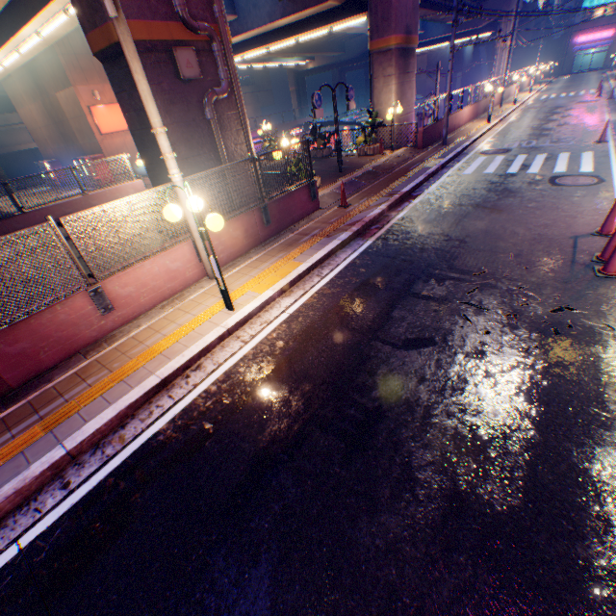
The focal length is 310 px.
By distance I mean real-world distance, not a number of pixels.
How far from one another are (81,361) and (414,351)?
5.72 m

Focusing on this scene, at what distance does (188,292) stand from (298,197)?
186 inches

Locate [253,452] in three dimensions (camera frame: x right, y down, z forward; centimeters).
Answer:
(-66, 177, 377)

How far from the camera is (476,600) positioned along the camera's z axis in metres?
2.43

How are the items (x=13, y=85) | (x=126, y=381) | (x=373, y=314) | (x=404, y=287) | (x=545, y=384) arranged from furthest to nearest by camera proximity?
(x=13, y=85)
(x=404, y=287)
(x=373, y=314)
(x=126, y=381)
(x=545, y=384)

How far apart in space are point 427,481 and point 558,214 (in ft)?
27.4

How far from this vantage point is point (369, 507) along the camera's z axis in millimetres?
3084

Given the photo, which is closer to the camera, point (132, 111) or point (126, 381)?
point (126, 381)

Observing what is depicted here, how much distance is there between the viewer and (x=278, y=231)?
923 cm

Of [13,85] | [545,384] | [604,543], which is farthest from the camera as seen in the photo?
[13,85]

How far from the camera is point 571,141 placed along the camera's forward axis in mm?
14266

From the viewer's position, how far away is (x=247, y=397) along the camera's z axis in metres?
4.50

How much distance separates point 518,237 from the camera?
7.34m

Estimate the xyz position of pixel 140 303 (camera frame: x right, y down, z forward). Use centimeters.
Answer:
(-348, -9, 638)

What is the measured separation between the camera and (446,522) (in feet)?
9.47

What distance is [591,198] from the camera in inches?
337

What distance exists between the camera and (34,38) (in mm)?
10648

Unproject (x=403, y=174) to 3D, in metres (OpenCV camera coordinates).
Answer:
(4.07, -5.66, 13.08)

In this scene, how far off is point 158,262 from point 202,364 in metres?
2.67

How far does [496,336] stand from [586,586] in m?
3.02

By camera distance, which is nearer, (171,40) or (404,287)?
(404,287)

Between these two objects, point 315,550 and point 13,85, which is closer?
point 315,550

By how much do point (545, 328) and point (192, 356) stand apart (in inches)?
222
